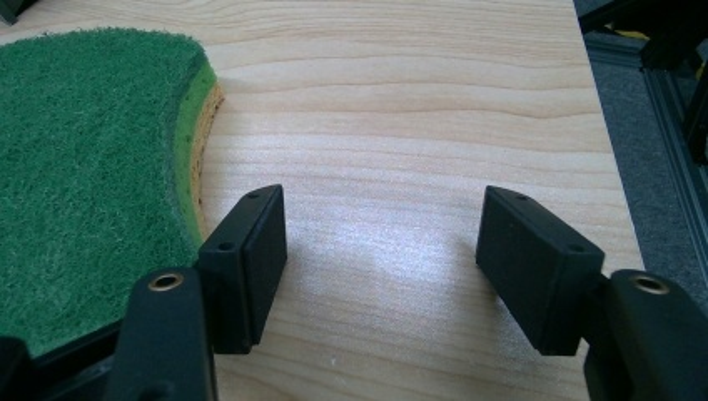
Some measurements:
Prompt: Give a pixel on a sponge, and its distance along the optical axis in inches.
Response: column 84, row 176, 3 inches

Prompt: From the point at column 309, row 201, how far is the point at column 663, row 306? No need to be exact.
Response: roughly 4 inches

